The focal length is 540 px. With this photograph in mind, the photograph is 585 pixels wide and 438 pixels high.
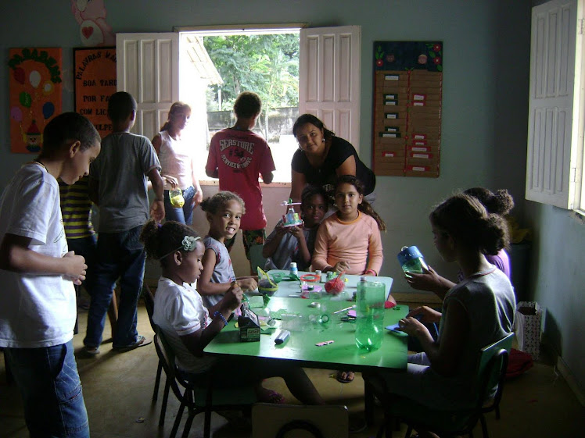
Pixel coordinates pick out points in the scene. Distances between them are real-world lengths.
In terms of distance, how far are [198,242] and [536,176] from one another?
286 centimetres

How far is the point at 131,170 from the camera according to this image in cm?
361

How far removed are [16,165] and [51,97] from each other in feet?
2.83

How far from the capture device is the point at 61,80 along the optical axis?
575 cm

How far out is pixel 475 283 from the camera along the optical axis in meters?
1.94

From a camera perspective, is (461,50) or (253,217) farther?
(461,50)

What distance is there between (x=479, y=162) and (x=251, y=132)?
2.26m

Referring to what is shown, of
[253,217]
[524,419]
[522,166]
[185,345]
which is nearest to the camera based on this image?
[185,345]

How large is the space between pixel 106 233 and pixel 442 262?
10.1 feet

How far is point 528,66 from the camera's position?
495cm

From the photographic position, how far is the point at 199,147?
20.8ft

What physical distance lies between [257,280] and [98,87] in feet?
12.1

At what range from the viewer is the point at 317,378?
3.35m

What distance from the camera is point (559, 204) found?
142 inches

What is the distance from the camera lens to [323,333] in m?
2.16

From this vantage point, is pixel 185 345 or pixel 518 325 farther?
pixel 518 325

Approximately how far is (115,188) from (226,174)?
96 cm

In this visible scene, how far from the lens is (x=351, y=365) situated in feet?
6.11

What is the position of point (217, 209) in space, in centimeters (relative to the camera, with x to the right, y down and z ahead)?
(-42, -5, 302)

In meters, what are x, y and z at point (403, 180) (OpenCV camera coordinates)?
(1.06, -0.37, 5.21)

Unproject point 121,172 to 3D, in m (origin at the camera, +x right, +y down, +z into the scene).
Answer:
(-1.13, -0.31, 3.59)

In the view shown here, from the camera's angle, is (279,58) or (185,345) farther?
(279,58)

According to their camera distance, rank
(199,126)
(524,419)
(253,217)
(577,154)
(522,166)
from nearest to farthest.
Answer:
1. (524,419)
2. (577,154)
3. (253,217)
4. (522,166)
5. (199,126)
